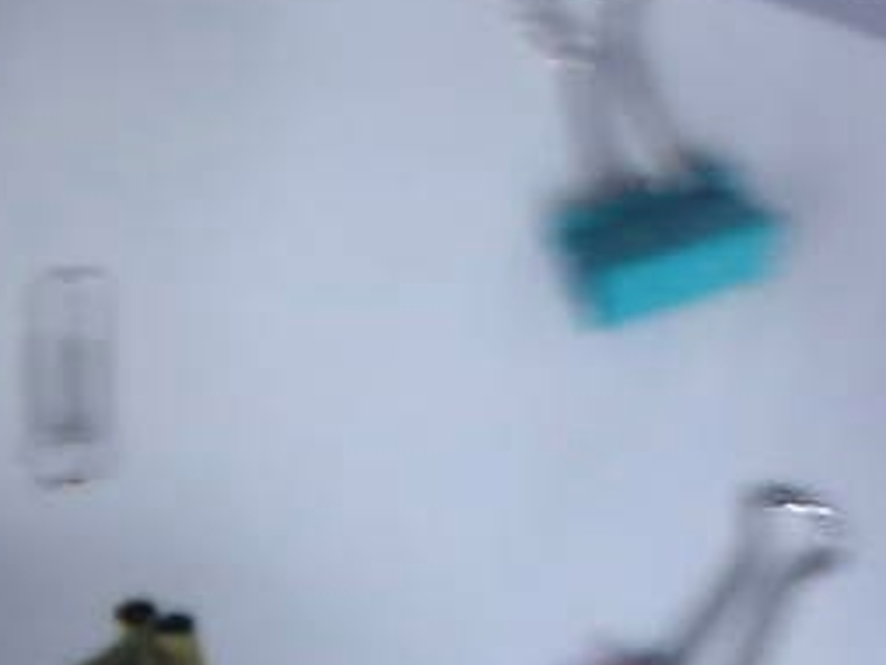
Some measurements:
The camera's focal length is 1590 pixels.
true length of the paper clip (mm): 28
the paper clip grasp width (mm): 12
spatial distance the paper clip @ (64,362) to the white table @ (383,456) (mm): 44
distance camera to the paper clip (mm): 209
